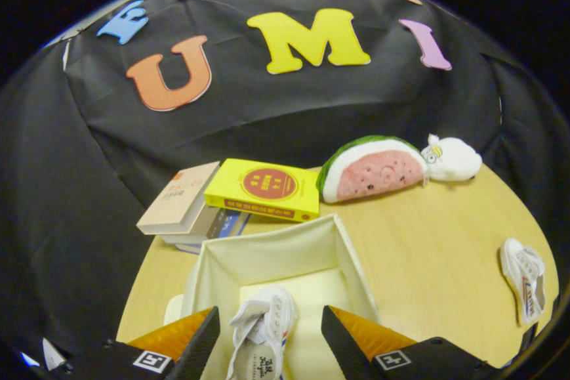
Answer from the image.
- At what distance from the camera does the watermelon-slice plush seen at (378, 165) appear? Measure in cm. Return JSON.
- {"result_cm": 41.7}
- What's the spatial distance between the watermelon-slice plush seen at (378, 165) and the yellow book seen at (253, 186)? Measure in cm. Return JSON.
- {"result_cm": 29.0}
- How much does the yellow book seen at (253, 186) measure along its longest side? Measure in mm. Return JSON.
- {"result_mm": 251}
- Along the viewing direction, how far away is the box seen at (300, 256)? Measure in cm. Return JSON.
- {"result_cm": 30.3}
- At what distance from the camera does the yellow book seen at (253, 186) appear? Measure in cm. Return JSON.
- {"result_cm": 47.4}
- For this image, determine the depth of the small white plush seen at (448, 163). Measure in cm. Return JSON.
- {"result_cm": 39.4}
